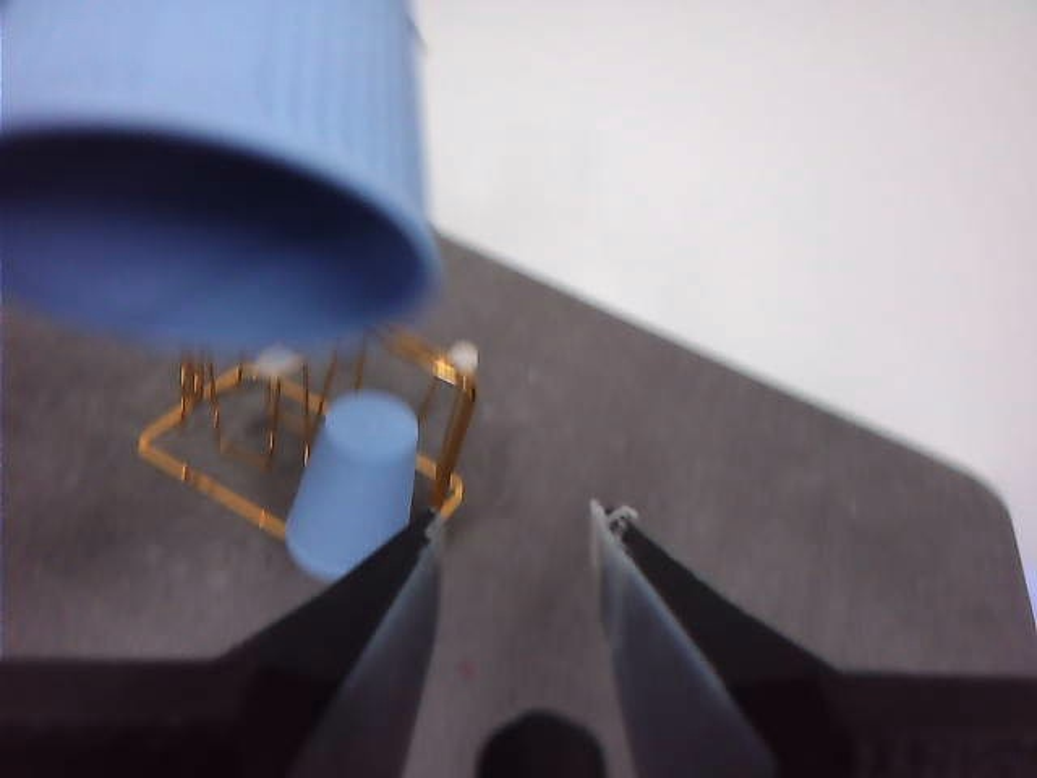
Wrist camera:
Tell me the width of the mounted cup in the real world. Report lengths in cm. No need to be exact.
approximately 7 cm

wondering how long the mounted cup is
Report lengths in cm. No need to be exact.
approximately 13 cm

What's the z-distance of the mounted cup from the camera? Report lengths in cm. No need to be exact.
approximately 43 cm

